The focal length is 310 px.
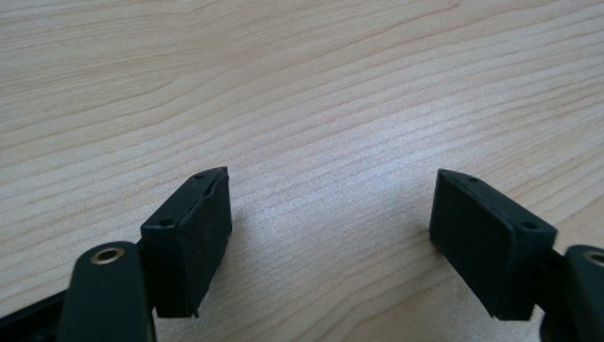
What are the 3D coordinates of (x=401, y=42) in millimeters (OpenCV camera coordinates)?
(49, -65, 154)

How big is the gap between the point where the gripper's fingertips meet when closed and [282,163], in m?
0.021

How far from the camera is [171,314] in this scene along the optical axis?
0.221 feet

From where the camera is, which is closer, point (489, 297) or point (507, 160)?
point (489, 297)

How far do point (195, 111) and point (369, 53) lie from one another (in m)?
0.086

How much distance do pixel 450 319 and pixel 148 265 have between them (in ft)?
0.278

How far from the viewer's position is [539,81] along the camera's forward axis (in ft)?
0.463

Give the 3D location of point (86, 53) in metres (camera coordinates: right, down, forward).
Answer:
(-0.104, -0.057, 0.148)

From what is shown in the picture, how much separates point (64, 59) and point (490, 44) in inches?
8.18

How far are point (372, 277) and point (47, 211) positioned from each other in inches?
4.48

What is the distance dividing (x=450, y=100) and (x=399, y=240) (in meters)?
0.070

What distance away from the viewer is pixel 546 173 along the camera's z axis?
117 millimetres

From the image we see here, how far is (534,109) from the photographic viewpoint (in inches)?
5.24

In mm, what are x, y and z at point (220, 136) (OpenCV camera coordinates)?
(-33, -14, 125)

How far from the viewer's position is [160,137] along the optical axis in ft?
0.407

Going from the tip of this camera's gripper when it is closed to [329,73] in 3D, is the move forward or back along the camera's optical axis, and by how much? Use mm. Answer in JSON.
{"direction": "forward", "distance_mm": 29}

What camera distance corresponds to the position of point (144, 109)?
0.131 metres

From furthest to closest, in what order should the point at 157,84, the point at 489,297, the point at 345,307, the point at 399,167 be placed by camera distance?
the point at 157,84 → the point at 399,167 → the point at 345,307 → the point at 489,297

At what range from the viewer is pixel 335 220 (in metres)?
0.107

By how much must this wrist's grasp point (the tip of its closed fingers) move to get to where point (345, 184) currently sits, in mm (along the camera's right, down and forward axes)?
(6, -3, 1)

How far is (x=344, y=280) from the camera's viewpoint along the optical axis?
9.7 cm

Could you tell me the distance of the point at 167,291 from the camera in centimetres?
6.6

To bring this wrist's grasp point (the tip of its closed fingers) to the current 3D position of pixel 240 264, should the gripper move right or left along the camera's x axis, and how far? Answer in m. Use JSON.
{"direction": "left", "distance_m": 0.030}

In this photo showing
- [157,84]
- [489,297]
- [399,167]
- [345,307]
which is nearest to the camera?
[489,297]

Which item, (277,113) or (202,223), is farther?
(277,113)

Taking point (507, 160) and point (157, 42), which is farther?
point (157, 42)

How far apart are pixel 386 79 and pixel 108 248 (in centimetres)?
12.5
